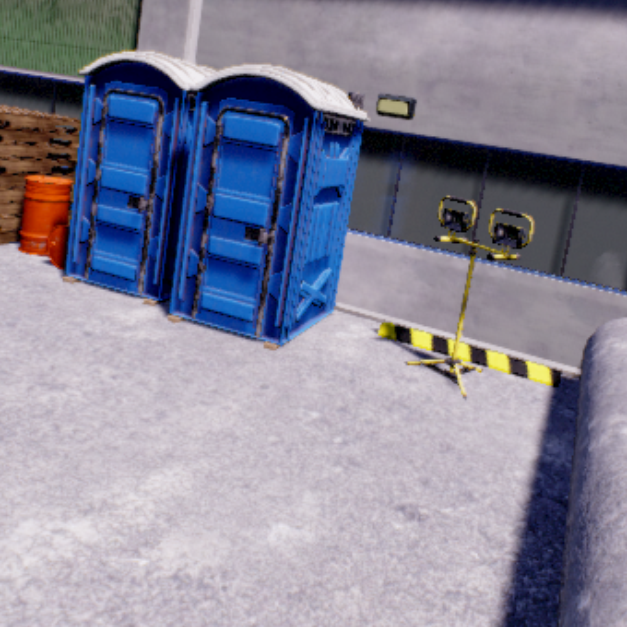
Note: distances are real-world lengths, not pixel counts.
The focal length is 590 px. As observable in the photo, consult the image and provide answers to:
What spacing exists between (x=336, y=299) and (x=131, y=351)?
323 centimetres

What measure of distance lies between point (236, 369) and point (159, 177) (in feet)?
8.75

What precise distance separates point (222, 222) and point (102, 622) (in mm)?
4191

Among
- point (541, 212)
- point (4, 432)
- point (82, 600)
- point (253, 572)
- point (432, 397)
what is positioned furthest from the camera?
point (541, 212)

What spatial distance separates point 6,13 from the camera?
1022 centimetres

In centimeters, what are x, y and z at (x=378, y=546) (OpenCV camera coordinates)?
(42, 136, 386)

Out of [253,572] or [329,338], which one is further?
[329,338]

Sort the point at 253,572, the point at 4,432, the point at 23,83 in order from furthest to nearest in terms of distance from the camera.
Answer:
the point at 23,83
the point at 4,432
the point at 253,572

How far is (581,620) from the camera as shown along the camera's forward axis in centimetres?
251

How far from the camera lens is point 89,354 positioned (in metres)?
5.88

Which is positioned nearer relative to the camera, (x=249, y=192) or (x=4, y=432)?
(x=4, y=432)

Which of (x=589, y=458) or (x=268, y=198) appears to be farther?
(x=268, y=198)

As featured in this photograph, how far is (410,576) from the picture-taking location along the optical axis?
3658 millimetres

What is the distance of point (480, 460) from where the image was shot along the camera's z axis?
4.97 meters

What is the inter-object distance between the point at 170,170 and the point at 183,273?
1.26 metres

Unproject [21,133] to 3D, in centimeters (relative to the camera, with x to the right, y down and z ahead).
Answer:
(-425, -269, 865)

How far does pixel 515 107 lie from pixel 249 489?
17.5ft

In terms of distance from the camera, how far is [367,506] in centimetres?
422

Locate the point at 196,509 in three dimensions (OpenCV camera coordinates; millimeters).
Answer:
(-698, 1154, 3979)

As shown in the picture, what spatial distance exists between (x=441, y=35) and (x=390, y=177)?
198cm

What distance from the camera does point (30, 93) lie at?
34.4 ft

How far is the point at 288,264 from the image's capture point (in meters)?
6.40

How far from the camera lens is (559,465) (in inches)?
199
